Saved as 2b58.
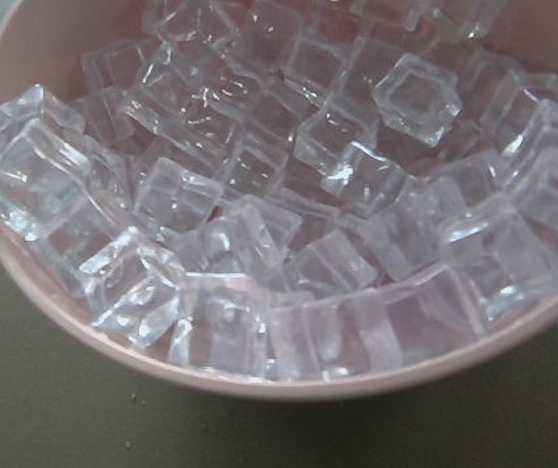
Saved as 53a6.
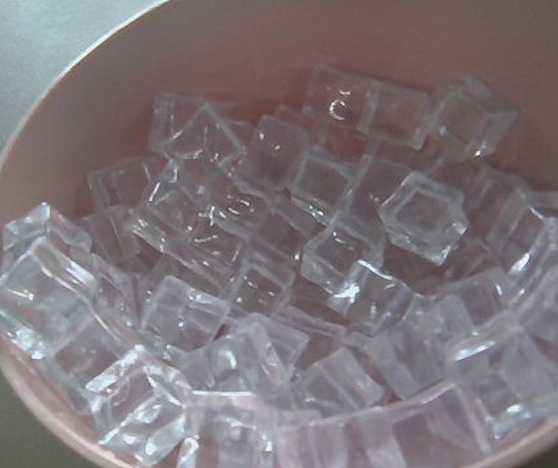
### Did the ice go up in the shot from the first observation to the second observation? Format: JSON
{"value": "no"}

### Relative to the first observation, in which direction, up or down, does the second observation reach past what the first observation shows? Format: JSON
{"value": "up"}

